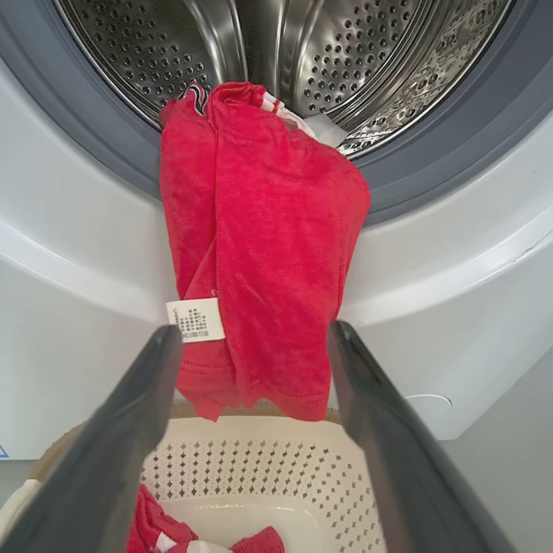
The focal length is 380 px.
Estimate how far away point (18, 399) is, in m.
0.294
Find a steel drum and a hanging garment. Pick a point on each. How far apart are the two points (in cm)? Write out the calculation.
Steel drum: at (296, 46), depth ≈ 48.0 cm
Hanging garment: at (258, 231), depth ≈ 19.3 cm
Gap across the image ≈ 26.5 cm
Depth gap = 48.0 − 19.3 = 28.7 cm
Total distance = √(gap across the image² + depth gap²) = √(26.5² + 28.7²) = 39.1 cm
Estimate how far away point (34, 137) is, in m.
0.189
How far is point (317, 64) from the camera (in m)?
0.500
